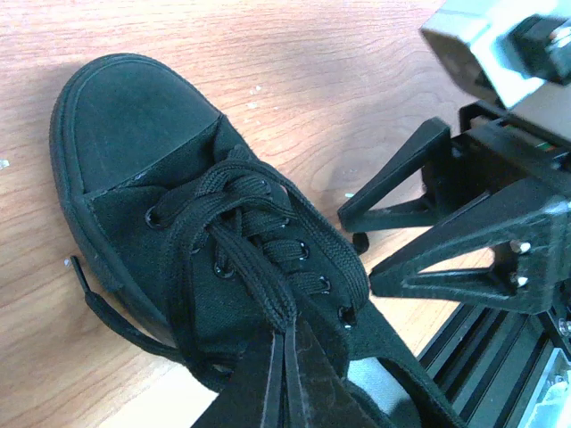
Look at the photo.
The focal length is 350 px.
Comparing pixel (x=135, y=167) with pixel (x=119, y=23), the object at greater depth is pixel (x=119, y=23).
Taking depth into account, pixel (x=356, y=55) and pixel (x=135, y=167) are 23 cm apart.
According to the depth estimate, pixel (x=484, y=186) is 18 cm from the camera.
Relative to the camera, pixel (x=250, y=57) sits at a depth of 23 cm.
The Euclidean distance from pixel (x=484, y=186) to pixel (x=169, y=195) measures 16 cm.
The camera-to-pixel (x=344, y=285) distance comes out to 14 cm.
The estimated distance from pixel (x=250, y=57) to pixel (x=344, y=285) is 17 cm.
